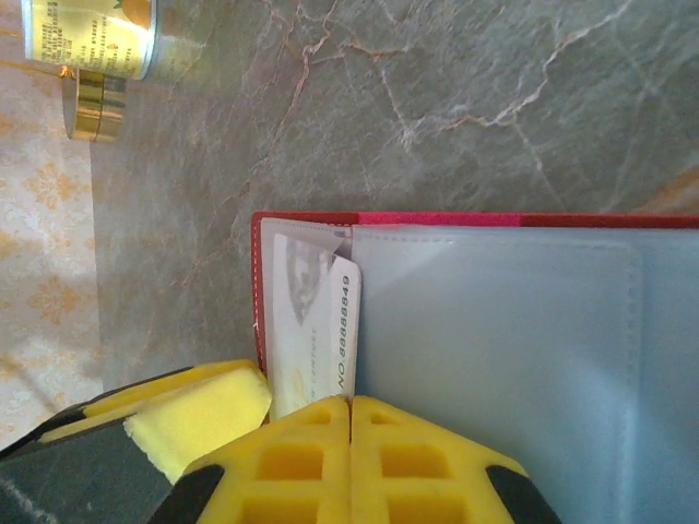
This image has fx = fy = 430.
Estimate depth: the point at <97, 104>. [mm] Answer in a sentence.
I'd say 405 mm.
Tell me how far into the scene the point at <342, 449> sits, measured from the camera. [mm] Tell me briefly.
Maybe 69 mm.
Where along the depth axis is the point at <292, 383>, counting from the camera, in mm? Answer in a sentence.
I'd say 125 mm.
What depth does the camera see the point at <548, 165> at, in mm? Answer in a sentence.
It's 74 mm away.
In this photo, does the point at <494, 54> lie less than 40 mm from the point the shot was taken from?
No.
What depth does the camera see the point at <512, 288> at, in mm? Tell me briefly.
72 mm from the camera.
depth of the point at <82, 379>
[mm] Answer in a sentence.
The point at <82, 379> sits about 530 mm away.
